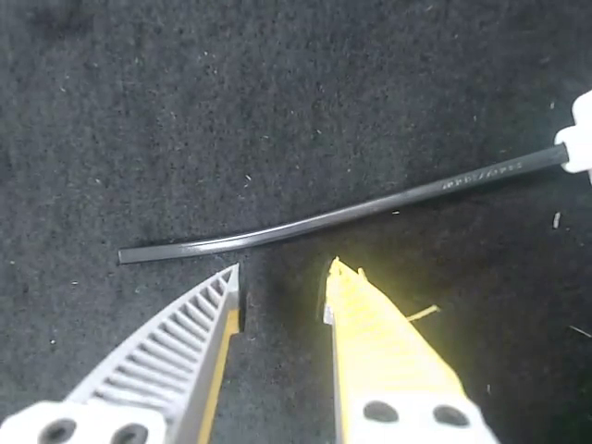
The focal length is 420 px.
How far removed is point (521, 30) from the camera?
0.119 meters

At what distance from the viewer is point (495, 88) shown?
120 mm

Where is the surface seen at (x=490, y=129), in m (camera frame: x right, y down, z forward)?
(0.059, -0.025, 0.121)

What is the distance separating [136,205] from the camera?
5.44 inches

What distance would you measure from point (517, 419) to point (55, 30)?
189 mm

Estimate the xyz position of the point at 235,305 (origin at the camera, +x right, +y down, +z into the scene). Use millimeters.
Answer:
(-13, 24, 112)

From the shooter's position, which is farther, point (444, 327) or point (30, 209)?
point (30, 209)

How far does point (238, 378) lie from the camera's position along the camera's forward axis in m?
0.134

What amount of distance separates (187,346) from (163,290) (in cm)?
4.9

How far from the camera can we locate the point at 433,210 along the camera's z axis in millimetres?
124

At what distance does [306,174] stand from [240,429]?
8.4cm

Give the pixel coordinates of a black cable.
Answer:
(342,215)

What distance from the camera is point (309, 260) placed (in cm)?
13.0

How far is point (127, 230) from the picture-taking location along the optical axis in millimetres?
139

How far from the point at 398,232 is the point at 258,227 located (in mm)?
43

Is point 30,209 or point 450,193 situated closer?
point 450,193

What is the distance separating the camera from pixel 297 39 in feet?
0.424
